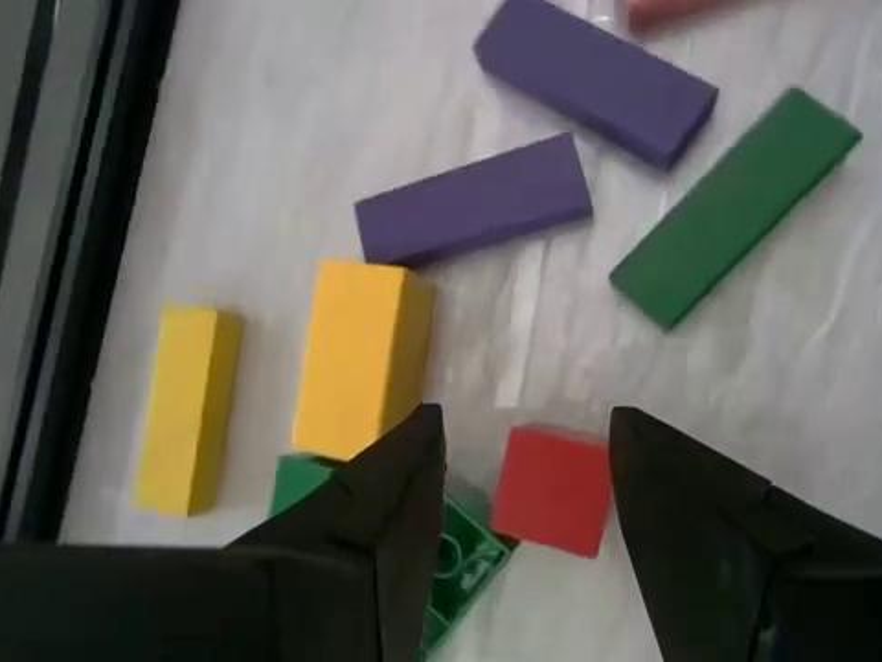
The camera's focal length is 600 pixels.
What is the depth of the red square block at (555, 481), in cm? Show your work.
Real span ≈ 3.2 cm
Edges: (542, 545), (566, 428)
Apparent span = √((566 - 542)² + (545 - 428)²) = 119 px
Distance from the camera = focal length · real span / apparent span = 600 · 3.2 / 119 = 16.1 cm
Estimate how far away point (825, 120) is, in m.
0.167
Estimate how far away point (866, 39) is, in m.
0.178
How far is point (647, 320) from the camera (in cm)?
19.0
